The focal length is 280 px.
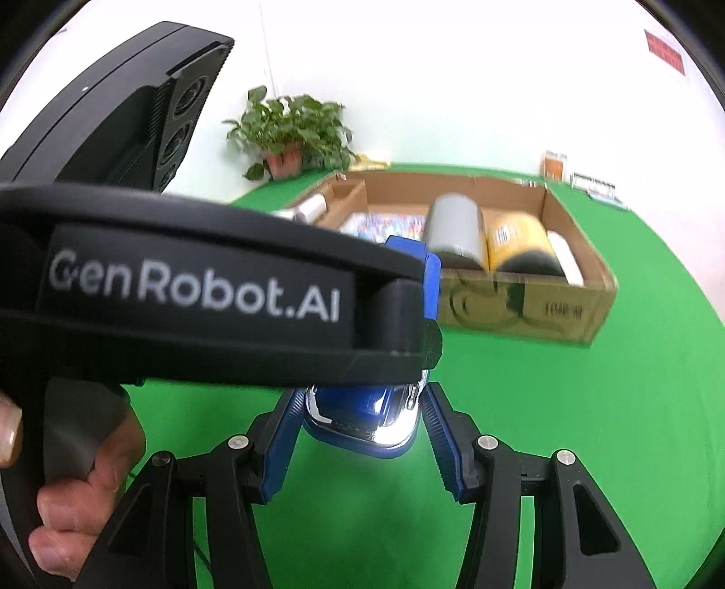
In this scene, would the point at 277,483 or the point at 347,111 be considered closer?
the point at 277,483

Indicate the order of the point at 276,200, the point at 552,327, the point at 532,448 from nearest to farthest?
the point at 532,448 < the point at 552,327 < the point at 276,200

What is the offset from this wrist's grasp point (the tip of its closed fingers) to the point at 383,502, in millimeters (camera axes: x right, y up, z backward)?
(13, -99, -46)

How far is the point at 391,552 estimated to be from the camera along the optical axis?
0.475 feet

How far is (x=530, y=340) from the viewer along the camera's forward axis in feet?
0.863

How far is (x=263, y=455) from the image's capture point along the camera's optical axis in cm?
7.4

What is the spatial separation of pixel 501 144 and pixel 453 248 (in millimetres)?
829

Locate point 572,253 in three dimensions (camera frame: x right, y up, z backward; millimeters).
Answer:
(300, 93, -315)

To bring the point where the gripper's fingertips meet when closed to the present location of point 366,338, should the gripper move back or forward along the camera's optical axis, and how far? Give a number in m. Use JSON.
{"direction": "back", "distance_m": 0.071}

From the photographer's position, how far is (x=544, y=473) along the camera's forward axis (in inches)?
2.50

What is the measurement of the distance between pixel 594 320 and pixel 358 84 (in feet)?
3.381

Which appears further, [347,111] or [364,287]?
[347,111]

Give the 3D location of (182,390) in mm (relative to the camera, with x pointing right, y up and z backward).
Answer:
(-219, -87, -283)

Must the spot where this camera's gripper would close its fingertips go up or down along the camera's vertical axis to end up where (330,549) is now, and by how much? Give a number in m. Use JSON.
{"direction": "down", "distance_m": 0.130}

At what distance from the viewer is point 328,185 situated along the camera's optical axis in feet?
1.706

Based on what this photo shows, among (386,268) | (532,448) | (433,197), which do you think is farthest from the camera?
(433,197)

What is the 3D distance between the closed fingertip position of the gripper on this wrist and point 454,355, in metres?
0.164

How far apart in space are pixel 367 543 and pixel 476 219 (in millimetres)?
347

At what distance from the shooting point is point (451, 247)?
0.252 m

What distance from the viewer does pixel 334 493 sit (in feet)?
0.608

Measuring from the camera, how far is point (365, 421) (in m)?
0.110

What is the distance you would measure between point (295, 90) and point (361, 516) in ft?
4.134

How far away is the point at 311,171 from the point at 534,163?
33.27 inches

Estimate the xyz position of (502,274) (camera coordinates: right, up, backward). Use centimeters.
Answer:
(13.1, 4.1, -24.1)

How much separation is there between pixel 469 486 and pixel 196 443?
0.270 metres

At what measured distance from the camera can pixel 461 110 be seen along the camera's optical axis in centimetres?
71.8
